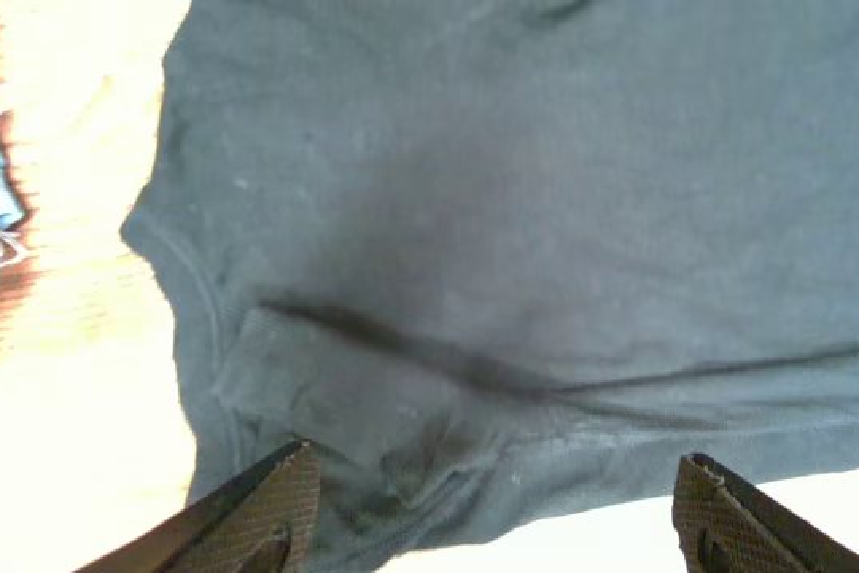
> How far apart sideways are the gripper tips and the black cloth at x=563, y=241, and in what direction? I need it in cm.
right: 3.2 cm
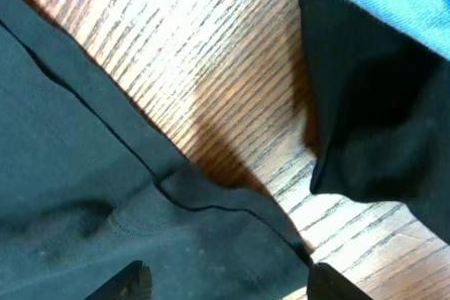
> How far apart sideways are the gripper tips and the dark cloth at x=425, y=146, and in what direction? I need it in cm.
right: 5.9 cm
